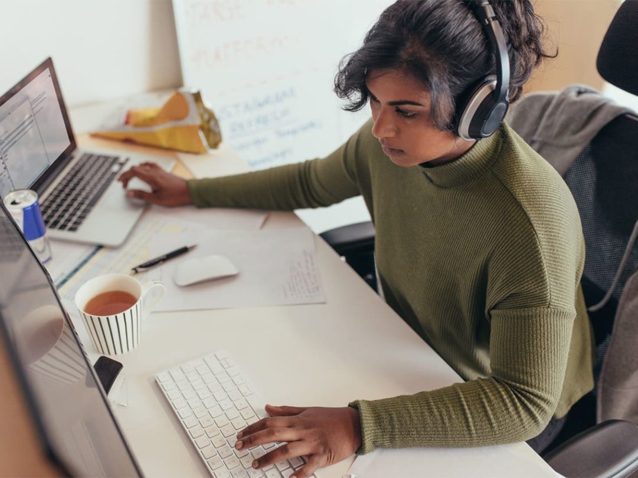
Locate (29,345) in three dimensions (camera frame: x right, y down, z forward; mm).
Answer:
(-180, 66, 364)

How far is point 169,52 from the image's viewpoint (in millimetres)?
1492

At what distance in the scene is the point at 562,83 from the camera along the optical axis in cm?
182

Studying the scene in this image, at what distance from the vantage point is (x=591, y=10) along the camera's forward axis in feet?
5.29

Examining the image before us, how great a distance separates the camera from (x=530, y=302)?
76 centimetres

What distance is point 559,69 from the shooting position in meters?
1.78

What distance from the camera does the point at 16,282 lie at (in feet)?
1.51

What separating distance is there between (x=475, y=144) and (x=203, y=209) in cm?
58

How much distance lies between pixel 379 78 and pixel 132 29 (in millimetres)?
875

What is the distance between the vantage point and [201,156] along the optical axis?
4.42 feet

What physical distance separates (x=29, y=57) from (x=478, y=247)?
111cm

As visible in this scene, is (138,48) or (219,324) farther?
(138,48)

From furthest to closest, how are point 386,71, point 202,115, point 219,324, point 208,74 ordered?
1. point 208,74
2. point 202,115
3. point 219,324
4. point 386,71

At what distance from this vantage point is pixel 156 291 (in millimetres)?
971

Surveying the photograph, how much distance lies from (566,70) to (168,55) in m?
1.16

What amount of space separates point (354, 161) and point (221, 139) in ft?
1.31

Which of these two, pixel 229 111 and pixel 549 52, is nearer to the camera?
pixel 549 52

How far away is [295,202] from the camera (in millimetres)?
1177

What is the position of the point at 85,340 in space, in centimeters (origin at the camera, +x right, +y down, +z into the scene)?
(-35, 15, 88)

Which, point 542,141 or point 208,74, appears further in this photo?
point 208,74

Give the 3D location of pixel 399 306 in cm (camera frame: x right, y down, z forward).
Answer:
(15, 12, 109)

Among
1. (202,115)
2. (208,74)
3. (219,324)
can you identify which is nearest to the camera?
(219,324)

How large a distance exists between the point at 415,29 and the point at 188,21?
2.86ft
